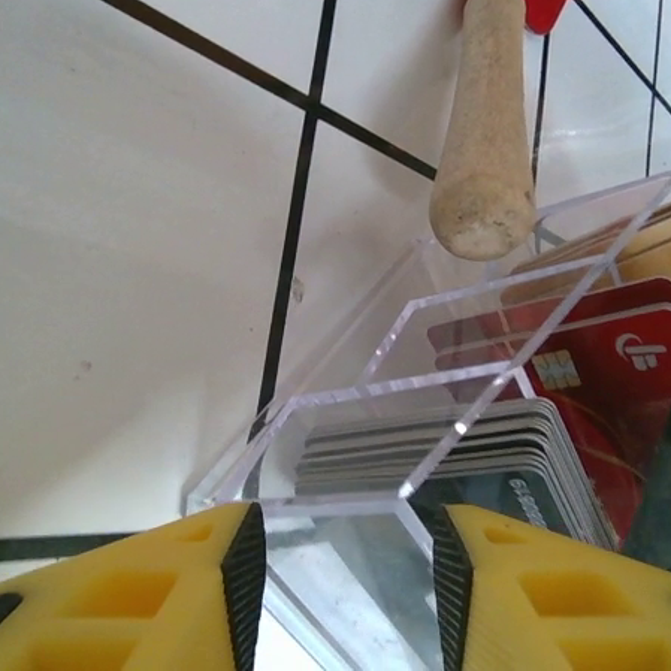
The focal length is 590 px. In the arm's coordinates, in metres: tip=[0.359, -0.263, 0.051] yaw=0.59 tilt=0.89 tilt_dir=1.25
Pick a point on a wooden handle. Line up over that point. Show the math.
Wooden handle: at (481, 201)
Where the gripper would land: (211, 483)
Error right in the image ≈ 0.036 m
Error up in the image ≈ 0.058 m
Image right, in the arm's axes = (cos(yaw), sin(yaw)) = (cos(0.59), sin(0.59)) = (0.831, 0.556)
Image up, in the arm's axes = (-sin(yaw), cos(yaw)) = (-0.556, 0.831)
Move = error right × image right + error up × image up = 0.036 × (0.831, 0.556) + 0.058 × (-0.556, 0.831) = (-0.002, 0.068) m
New position = tip + move = (0.359, -0.263) + (-0.002, 0.068) = (0.357, -0.195) m
Length of the move = √((-0.002)² + 0.068²) = 0.068 m
Lined up before the move (within 0.02 m)? 0.068 ≥ 0.02, so no
